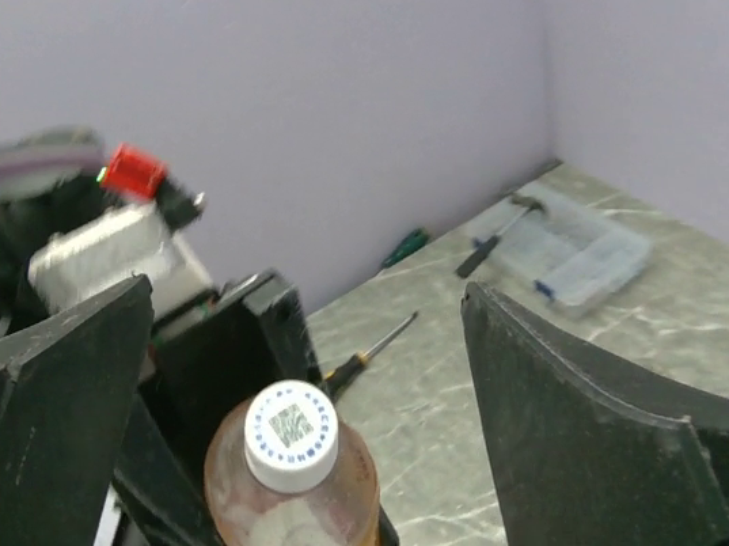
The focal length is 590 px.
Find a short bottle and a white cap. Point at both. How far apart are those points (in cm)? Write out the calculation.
Short bottle: at (289, 467), depth: about 17.4 cm
White cap: at (289, 420), depth: about 18.1 cm
Gap in the image plane: about 1.2 cm
Depth gap = 18.1 - 17.4 = 0.7 cm
Straight-line distance = sqrt(gap in the image plane^2 + depth gap^2) = sqrt(1.2^2 + 0.7^2) = 1.4 cm
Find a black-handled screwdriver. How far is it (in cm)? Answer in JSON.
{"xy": [350, 366], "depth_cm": 74.5}
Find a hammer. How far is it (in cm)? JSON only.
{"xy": [521, 200], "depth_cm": 82.0}
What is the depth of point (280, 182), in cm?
77.9
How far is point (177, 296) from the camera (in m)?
0.24
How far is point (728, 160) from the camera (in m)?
0.68
